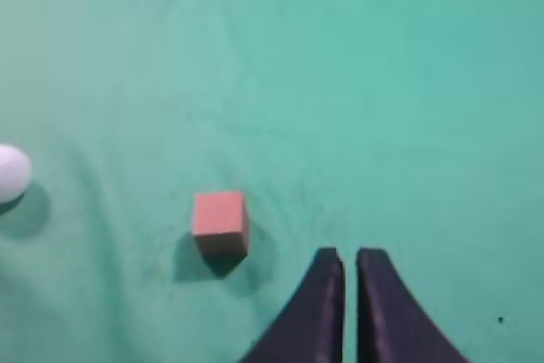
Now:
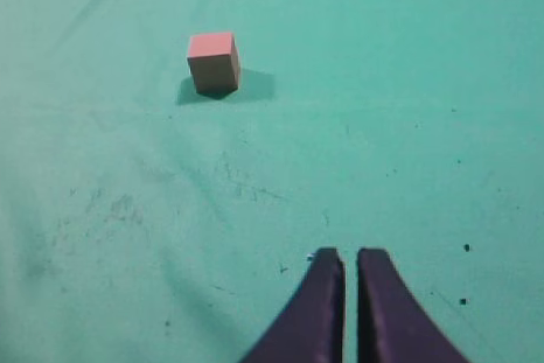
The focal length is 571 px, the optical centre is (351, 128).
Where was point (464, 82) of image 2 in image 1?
[519, 137]
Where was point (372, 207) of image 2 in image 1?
[423, 260]
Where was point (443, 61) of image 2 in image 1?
[503, 108]
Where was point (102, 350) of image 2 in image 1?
[202, 356]
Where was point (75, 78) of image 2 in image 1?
[171, 70]
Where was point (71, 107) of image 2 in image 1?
[170, 104]
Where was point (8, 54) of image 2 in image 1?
[111, 30]
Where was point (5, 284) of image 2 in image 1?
[124, 281]
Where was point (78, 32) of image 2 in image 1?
[173, 14]
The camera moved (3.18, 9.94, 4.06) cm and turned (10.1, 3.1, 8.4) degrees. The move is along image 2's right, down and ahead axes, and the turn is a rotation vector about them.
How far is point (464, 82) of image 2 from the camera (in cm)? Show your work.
In image 1: (519, 137)
Lens distortion: small
Without the rotation = (519, 137) rotated by (-10.1, -3.1, -8.4) degrees = (495, 215)
Disparity in y = 215 - 82 = 133 px
Pixels from centre = 215 - 128 = 87 px
Depth = (focal length * move down - pixels from centre * move ahead) / disparity = (571 * 9.94 - 87 * 4.06) / 133 = (5675.74 - 353.22) / 133 = 5322.52 / 133 = 40.0 cm
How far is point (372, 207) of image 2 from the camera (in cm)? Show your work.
In image 1: (423, 260)
Lens distortion: small
Without the rotation = (423, 260) rotated by (-10.1, -3.1, -8.4) degrees = (422, 360)
Disparity in y = 360 - 207 = 153 px
Pixels from centre = 360 - 128 = 232 px
Depth = (focal length * move down - pixels from centre * move ahead) / disparity = (571 * 9.94 - 232 * 4.06) / 153 = (5675.74 - 941.92) / 153 = 4733.82 / 153 = 30.9 cm
